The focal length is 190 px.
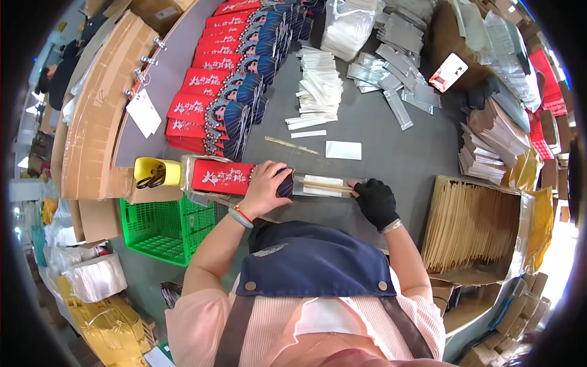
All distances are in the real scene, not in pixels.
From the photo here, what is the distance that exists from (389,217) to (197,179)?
19.34 inches

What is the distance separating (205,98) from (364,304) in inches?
22.43

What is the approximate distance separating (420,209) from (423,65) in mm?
451

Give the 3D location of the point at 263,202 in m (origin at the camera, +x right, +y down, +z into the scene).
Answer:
(-0.068, 0.047, 0.398)

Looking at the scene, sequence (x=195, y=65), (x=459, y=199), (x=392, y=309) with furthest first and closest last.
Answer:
(x=195, y=65), (x=459, y=199), (x=392, y=309)

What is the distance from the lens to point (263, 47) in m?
0.406

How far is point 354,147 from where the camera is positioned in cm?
46.0

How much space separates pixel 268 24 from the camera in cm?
37.9

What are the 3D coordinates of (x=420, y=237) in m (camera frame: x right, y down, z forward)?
(0.366, 0.163, 0.441)

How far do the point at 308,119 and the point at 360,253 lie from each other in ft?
1.137

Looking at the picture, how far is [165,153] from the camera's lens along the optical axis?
0.509 m

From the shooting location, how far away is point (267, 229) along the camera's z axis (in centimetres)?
47.4

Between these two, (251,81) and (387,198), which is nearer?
(387,198)

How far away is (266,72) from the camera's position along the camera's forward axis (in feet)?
1.418

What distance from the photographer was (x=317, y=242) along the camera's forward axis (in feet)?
0.963

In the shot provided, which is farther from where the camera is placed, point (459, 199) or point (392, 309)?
point (459, 199)

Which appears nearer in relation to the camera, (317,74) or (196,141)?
(317,74)

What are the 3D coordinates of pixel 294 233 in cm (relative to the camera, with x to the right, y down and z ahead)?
(-0.1, 11.2, 38.9)

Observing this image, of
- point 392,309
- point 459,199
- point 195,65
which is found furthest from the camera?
point 195,65

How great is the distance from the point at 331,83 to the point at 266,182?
303mm

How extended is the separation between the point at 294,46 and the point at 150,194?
0.682 metres

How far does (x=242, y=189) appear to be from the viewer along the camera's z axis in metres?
0.475

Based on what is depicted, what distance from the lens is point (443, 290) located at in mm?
415
